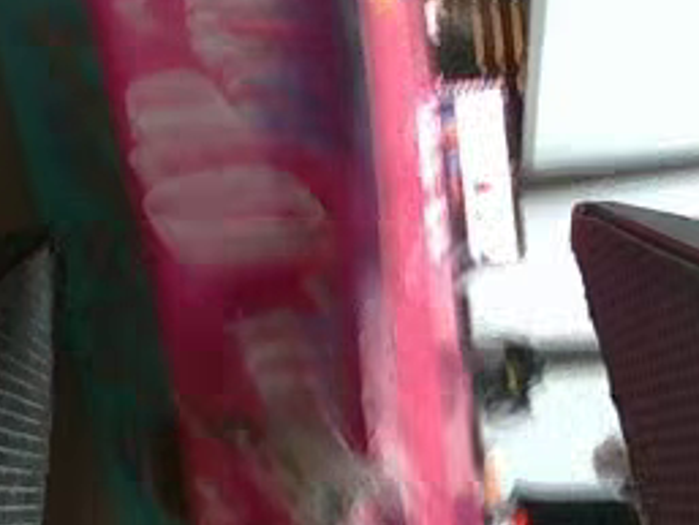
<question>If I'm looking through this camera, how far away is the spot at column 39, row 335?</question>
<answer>103 mm</answer>
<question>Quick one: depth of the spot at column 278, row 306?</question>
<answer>109 mm</answer>
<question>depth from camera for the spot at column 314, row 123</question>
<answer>102 mm</answer>
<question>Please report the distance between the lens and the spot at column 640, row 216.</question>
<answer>108 mm</answer>
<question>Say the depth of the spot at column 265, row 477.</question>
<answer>118 mm</answer>
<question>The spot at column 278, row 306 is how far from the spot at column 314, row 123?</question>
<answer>19 mm</answer>
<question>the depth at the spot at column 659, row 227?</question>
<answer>100 mm</answer>
